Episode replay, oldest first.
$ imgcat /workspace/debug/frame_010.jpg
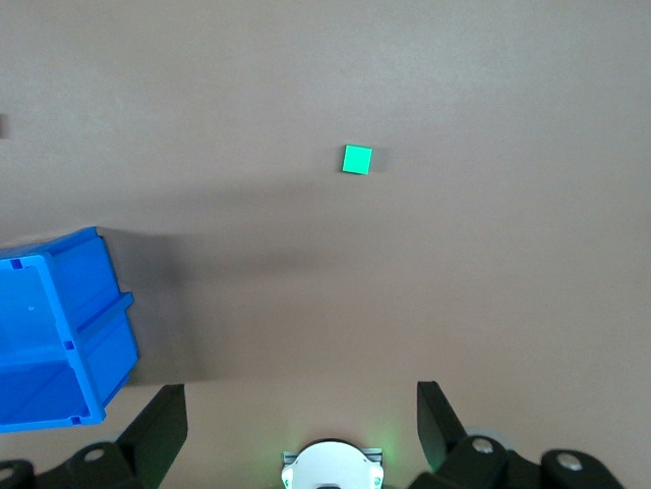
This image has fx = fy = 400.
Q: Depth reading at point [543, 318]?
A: 0.630 m
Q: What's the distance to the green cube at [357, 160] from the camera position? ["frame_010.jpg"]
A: 0.538 m
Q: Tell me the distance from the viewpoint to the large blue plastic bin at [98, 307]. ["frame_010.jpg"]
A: 0.581 m
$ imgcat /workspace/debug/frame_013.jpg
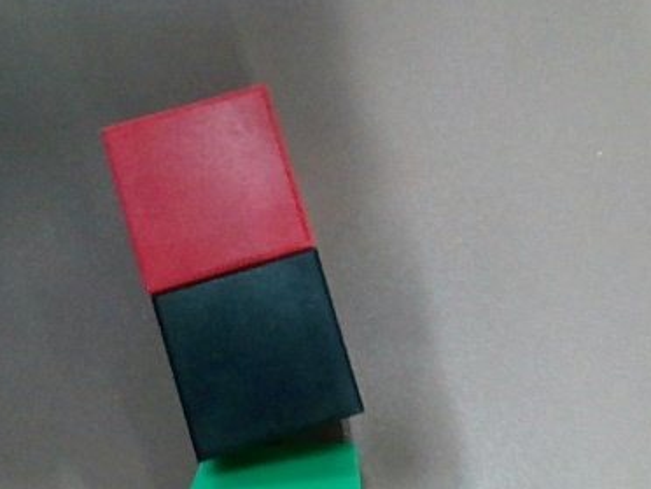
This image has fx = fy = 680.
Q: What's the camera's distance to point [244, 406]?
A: 0.125 m
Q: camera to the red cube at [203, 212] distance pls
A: 0.130 m
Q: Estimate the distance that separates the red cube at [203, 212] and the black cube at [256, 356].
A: 0.029 m
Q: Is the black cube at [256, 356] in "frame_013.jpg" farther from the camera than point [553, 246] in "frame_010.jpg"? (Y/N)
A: N
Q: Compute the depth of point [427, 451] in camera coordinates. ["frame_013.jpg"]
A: 0.164 m
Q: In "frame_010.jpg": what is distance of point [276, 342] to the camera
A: 0.664 m
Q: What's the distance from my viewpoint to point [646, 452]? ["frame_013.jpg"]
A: 0.167 m
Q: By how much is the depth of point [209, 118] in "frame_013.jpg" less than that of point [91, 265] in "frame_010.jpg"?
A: 0.444 m
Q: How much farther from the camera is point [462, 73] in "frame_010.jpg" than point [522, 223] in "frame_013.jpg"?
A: 0.352 m
